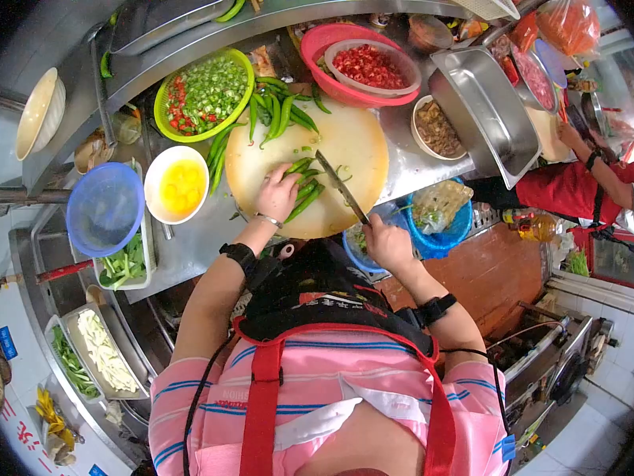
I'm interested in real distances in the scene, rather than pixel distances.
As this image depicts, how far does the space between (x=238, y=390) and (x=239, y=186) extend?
0.424 metres

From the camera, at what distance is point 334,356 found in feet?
0.736

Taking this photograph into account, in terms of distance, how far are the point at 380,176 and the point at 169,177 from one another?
1.612 ft

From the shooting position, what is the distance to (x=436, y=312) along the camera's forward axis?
0.366 m

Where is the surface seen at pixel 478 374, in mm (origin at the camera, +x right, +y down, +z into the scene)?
(220, 186, 239)

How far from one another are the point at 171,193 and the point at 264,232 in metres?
0.277

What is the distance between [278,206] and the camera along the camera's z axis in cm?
44.4

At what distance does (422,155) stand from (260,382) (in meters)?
0.595

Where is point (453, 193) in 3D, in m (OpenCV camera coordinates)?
(0.643, -0.216, 1.012)

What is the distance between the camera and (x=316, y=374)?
0.688 feet

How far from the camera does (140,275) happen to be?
0.479 m

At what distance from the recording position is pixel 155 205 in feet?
1.545

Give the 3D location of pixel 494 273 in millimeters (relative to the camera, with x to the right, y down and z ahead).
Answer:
(1326, 263, 1451)

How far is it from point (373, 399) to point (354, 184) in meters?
0.433

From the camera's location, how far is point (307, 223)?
528 millimetres

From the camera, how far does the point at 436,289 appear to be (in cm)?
37.5

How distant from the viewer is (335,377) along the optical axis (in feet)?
0.673

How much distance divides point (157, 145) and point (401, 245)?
24.79 inches
